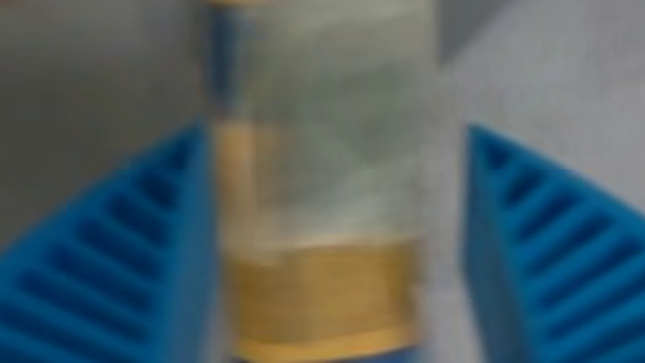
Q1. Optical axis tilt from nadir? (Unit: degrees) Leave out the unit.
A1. 24

